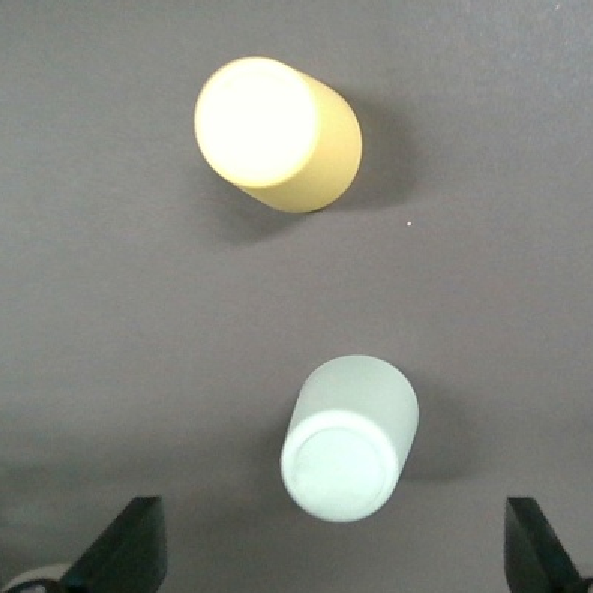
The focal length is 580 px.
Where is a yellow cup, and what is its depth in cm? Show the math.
Position in the image: (275, 131)
Endpoints: (248, 193), (307, 75)
Apparent span = √((307 - 248)² + (193 - 75)²) = 132 px
True span ≈ 5.9 cm
Distance from the camera = focal length × true span / apparent span = 580 × 5.9 / 132 = 25.9 cm
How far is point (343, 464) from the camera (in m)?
0.271
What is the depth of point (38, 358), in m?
0.369
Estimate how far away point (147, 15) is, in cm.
33.4
